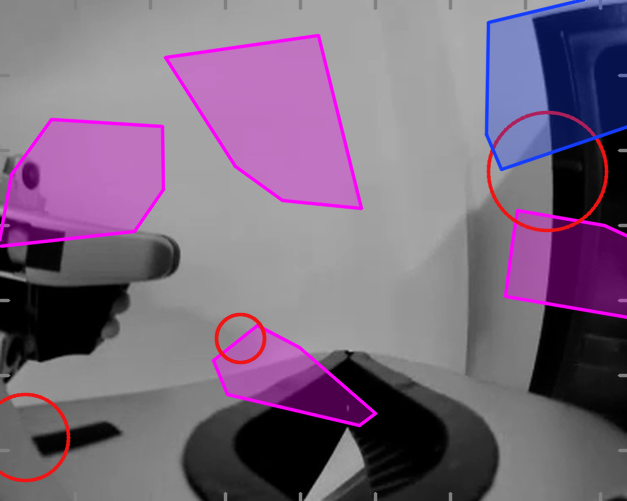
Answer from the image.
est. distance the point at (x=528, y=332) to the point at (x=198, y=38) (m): 0.823
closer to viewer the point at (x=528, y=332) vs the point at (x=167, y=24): point at (x=167, y=24)
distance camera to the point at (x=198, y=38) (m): 0.289
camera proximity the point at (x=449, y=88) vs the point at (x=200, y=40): point at (x=200, y=40)
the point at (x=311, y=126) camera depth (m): 0.416
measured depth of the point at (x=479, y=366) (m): 0.567
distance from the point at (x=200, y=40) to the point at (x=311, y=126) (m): 0.220
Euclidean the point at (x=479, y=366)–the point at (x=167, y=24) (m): 0.936
